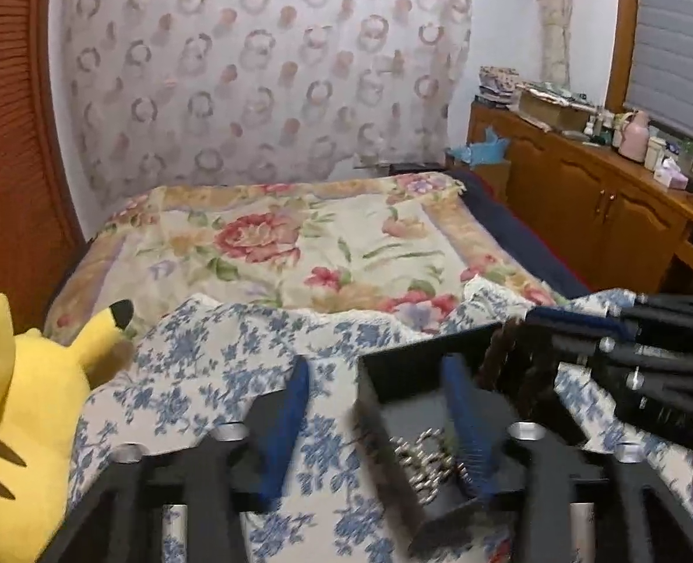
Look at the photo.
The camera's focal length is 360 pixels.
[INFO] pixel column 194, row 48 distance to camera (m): 1.43
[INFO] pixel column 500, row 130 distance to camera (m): 1.76
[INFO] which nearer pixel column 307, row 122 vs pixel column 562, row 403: pixel column 562, row 403
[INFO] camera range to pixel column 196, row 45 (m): 1.42
